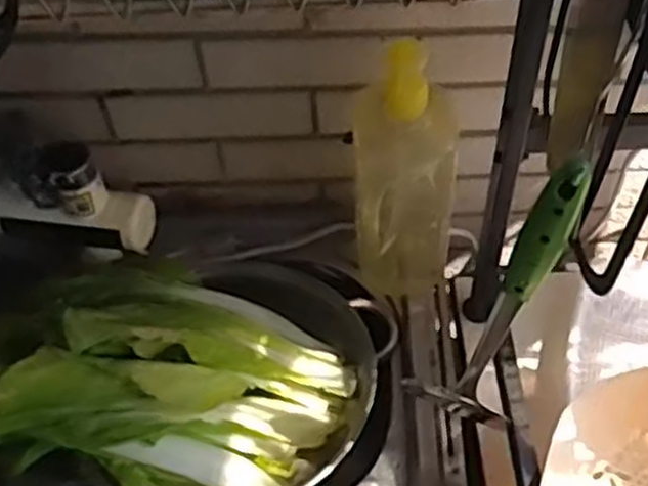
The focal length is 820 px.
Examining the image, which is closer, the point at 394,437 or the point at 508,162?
the point at 508,162

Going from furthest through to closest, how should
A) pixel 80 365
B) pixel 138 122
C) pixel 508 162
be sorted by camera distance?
pixel 138 122
pixel 80 365
pixel 508 162

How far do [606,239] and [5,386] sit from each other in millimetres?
666

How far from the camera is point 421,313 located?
0.81m

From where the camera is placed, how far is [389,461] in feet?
2.46

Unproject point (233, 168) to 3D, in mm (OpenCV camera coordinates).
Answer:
(-93, -79, 876)

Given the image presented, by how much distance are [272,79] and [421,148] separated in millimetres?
186

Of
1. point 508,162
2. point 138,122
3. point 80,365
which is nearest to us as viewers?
point 508,162

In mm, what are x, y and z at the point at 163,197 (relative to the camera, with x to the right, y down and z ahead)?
(-166, -48, 882)

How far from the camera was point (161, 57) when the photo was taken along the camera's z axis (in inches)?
29.57

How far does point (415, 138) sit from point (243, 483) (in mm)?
343

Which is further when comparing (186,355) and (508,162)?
(186,355)

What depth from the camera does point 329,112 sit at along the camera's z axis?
2.648 ft

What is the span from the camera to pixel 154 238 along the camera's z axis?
2.870 ft

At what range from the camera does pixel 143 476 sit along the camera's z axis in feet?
2.48

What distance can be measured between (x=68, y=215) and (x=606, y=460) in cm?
54.2

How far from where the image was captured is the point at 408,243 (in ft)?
2.69

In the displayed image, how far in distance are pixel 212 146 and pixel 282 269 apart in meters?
0.14

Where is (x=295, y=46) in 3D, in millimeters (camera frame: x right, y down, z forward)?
(-26, -184, 770)

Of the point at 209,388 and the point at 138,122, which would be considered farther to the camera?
the point at 138,122

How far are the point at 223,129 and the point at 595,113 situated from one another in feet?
1.63

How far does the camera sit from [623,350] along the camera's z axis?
0.76m

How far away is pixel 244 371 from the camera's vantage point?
2.540ft
